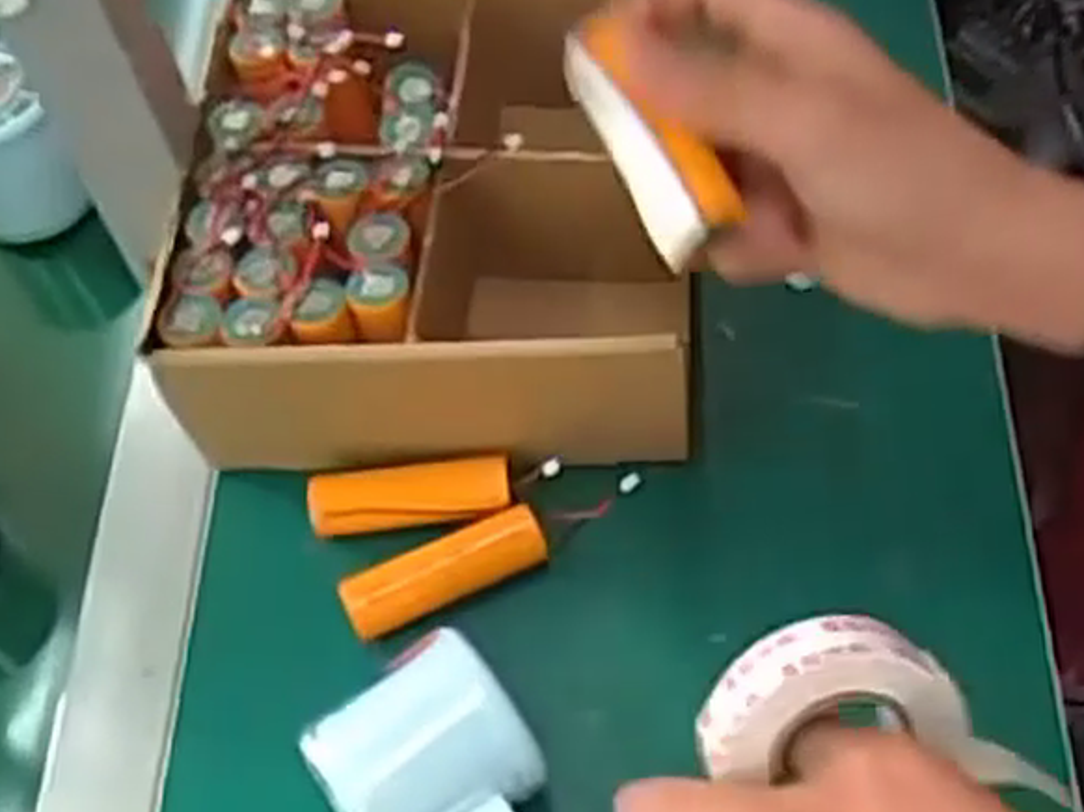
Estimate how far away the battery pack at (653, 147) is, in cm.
37.7
